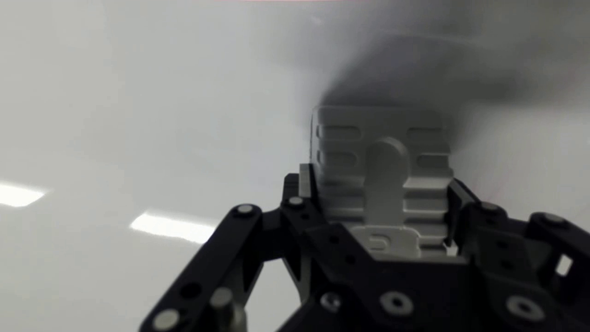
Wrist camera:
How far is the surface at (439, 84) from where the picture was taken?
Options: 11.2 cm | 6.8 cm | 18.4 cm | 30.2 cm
18.4 cm

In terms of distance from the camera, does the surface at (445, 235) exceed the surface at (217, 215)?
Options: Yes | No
No

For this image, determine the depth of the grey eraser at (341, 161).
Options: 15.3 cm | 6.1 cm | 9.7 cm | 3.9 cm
15.3 cm

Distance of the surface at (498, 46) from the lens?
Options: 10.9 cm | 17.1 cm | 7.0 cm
17.1 cm

